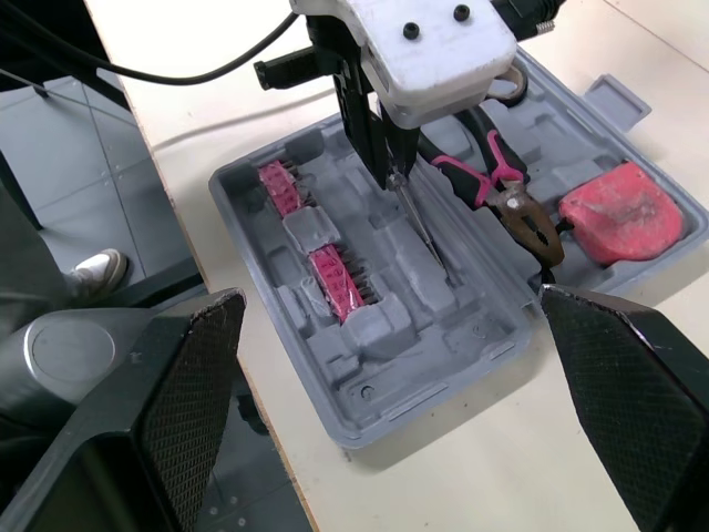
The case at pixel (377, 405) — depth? 22.3 centimetres
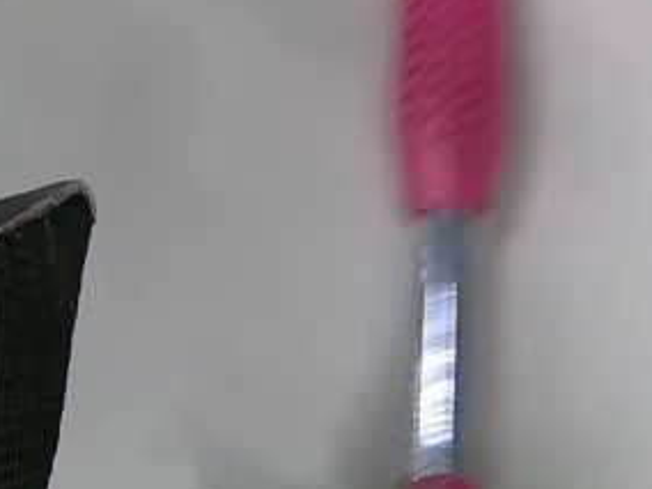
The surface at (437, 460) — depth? 15.3 centimetres
